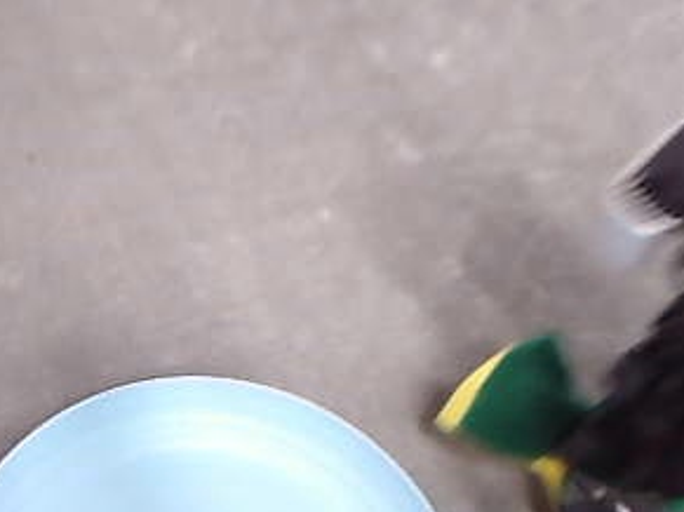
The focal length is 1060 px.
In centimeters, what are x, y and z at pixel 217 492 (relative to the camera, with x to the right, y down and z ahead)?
(-5.2, 9.8, 43.8)

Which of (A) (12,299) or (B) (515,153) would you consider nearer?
(A) (12,299)

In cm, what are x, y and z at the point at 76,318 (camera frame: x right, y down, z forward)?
(-12.3, 2.9, 48.4)

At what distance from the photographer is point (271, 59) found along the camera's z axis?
2.090ft

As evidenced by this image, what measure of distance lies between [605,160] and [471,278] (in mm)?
138

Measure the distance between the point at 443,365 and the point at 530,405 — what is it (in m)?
0.06

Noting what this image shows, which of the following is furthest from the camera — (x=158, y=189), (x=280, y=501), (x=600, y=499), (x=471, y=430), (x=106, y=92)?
(x=106, y=92)

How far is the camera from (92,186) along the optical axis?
0.54m

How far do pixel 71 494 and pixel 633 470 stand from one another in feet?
0.72

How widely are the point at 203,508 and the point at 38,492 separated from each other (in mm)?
67

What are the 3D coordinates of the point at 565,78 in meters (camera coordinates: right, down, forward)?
(0.137, -0.110, 0.688)

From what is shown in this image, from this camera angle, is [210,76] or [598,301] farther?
[210,76]

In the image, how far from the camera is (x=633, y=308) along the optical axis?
22.56 inches

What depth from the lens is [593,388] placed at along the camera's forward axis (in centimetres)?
53.2

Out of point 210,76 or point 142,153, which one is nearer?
point 142,153

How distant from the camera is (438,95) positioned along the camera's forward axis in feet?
2.13

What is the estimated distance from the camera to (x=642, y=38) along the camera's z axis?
732 mm

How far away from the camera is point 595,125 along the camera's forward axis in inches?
26.13

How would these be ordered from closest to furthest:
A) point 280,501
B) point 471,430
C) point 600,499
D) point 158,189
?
point 600,499 → point 280,501 → point 471,430 → point 158,189

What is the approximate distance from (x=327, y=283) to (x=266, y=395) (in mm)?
98

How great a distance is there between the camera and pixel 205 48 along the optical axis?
63.0 cm

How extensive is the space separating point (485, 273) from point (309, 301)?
0.10 meters

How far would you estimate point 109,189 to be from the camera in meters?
0.54
